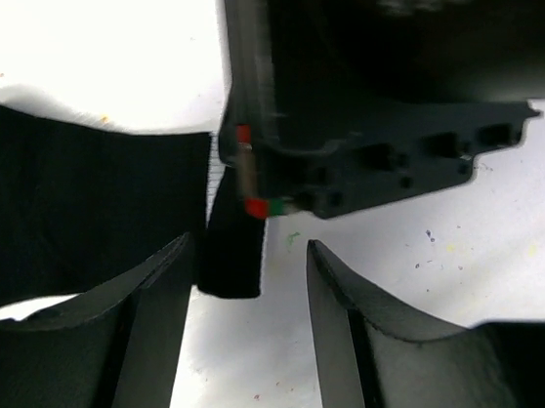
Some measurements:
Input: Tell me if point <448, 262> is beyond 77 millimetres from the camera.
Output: yes
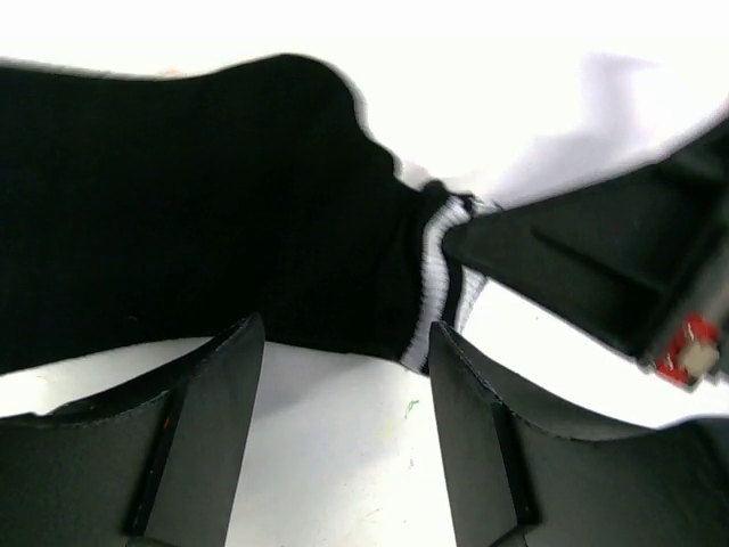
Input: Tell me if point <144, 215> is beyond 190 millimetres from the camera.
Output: no
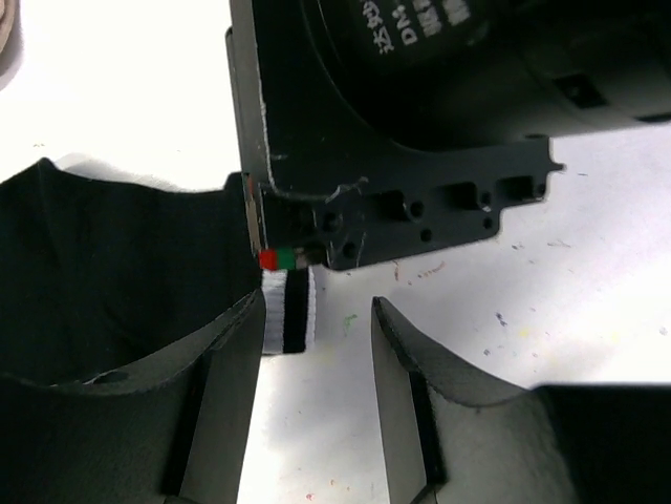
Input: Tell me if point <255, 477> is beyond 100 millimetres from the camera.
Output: yes
